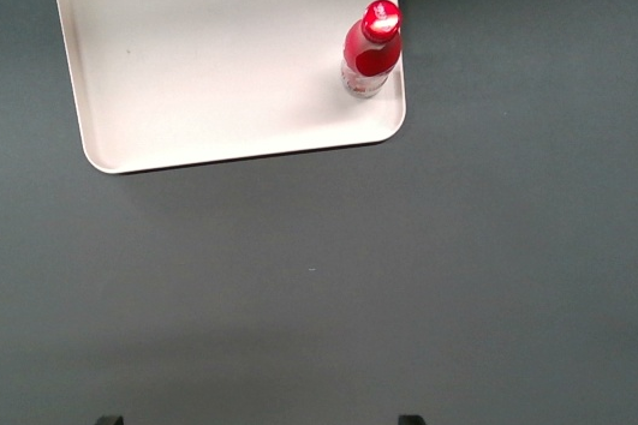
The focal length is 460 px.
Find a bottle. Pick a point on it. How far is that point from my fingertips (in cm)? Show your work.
Where the fingertips would meet: at (256, 423), depth ≈ 15.5 cm
Bottle: at (373, 48), depth ≈ 38.0 cm
Ahead = object depth - fingertip depth = 38.0 - 15.5 = 22.5 cm
Right of the fingertips ≈ 8.2 cm
Down from the fingertips ≈ -23.2 cm
Straight-line distance = sqrt(ahead^2 + right^2 + down^2) = sqrt(22.5^2 + 8.2^2 + (-23.2)^2) = 33.3 cm
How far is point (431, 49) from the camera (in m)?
0.51
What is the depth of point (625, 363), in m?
0.55
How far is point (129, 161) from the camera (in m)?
0.55
